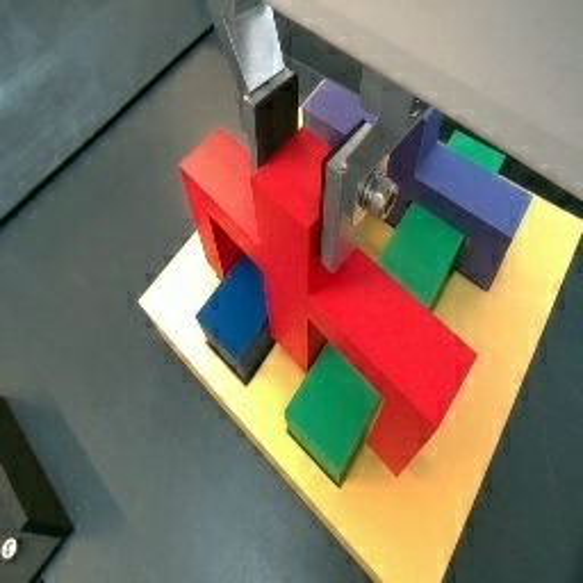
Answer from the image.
| the spot at <155, 483> camera range | 10.3 in. |
| the spot at <212, 549> ↔ the spot at <210, 281> distance | 5.5 in. |
| proximity winner the spot at <524, 420> vs the spot at <552, 55> | The spot at <552, 55>. |
| closer: the spot at <504, 242> or the spot at <210, 281> | The spot at <504, 242>. |
| Distance (the spot at <524, 420>, the spot at <504, 242>) | 4.4 in. |
| distance from the spot at <155, 483> to the spot at <552, 55> | 11.1 in. |
| the spot at <212, 549> depth value | 9.5 in. |
| the spot at <201, 543> distance from viewpoint | 9.6 in. |
